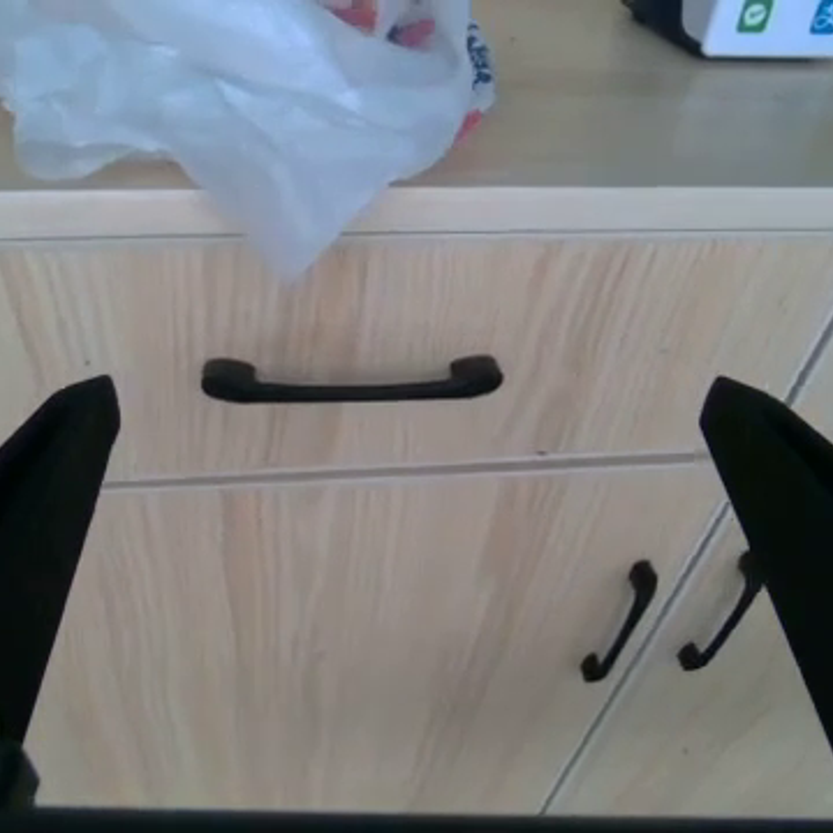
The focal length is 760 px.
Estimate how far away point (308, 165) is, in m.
0.204
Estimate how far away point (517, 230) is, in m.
0.275
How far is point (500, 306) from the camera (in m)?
0.298
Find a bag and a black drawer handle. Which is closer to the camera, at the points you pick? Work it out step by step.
Bag: at (306, 100), depth ≈ 20.8 cm
Black drawer handle: at (230, 378), depth ≈ 29.5 cm
Comparison: 20.8 < 29.5
Closer: bag
